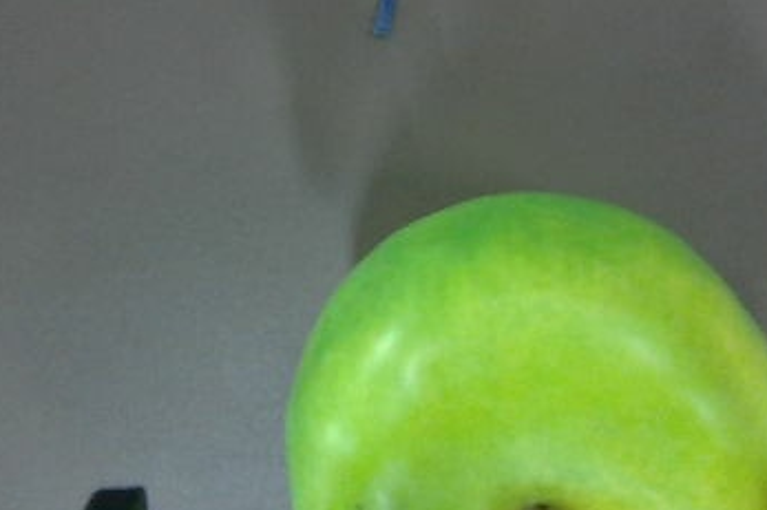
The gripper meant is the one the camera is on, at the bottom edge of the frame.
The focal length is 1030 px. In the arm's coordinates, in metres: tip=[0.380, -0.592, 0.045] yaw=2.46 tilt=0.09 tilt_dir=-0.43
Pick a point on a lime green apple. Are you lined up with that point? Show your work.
Lime green apple: pixel (542, 425)
Going straight down, the gripper lands at: (453, 506)
Error right in the picture ≈ 0.013 m
Error up in the picture ≈ 0.019 m
Picture right, in the arm's axes = (cos(yaw), sin(yaw)) = (cos(2.46), sin(2.46)) = (-0.777, 0.630)
Picture up, in the arm's axes = (-sin(yaw), cos(yaw)) = (-0.630, -0.777)
Move = error right × picture right + error up × picture up = 0.013 × (-0.777, 0.630) + 0.019 × (-0.630, -0.777) = (-0.022, -0.007) m
Target = tip + move = (0.380, -0.592) + (-0.022, -0.007) = (0.358, -0.599) m
Length of the move = √((-0.022)² + (-0.007)²) = 0.023 m
Lined up (within 0.02 m)? 0.023 ≥ 0.02, so no
